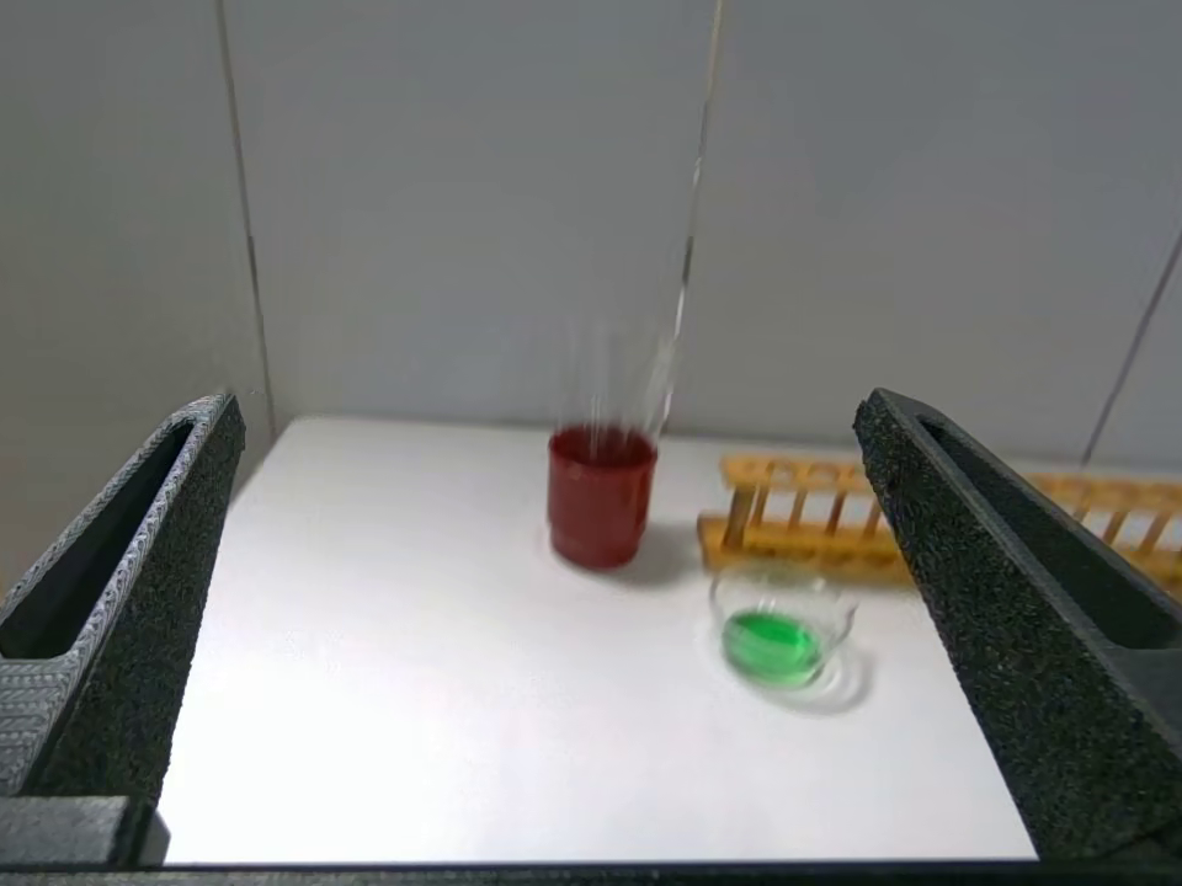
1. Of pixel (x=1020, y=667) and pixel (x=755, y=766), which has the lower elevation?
It's pixel (x=755, y=766).
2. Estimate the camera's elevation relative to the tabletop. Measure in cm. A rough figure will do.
It's 38 cm up.
